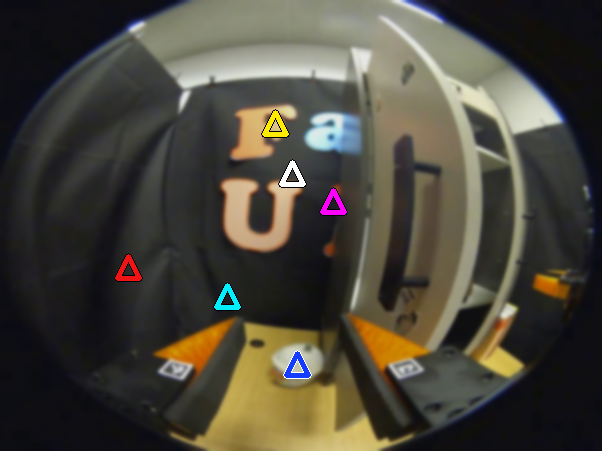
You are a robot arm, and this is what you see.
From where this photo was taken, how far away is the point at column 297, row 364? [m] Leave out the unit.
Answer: 0.447
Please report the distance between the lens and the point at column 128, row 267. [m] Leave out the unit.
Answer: 0.538
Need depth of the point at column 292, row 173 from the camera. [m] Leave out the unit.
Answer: 0.786
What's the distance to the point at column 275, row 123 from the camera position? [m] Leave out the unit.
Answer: 0.792
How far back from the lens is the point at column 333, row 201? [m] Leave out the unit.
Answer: 0.794
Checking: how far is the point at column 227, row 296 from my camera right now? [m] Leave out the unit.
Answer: 0.831
